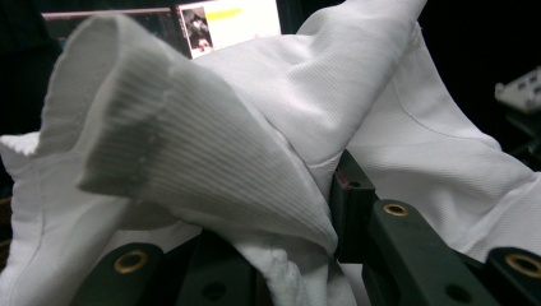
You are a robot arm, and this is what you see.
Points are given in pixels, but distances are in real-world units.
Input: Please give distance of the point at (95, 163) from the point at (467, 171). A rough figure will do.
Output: 15 cm.
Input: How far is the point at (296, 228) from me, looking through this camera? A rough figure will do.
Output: 7 cm.
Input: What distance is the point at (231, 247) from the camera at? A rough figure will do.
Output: 6 cm.
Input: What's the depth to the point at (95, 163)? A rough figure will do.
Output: 5 cm.
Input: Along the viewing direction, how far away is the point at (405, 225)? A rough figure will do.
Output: 7 cm.
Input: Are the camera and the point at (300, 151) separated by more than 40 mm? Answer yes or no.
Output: Yes.
